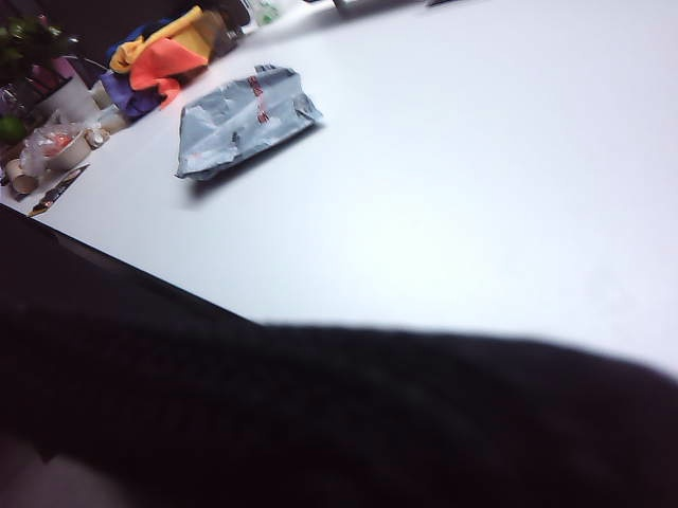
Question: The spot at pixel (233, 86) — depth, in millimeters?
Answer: ~779 millimeters.

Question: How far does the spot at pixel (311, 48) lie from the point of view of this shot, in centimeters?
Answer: ~97.3 centimeters.

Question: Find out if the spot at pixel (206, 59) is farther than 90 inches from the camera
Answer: No.

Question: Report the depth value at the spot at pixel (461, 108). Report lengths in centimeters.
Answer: ~52.0 centimeters.

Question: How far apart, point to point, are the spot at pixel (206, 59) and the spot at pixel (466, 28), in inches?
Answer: ~34.3 inches.

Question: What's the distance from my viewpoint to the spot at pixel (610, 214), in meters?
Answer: ~0.321 meters.

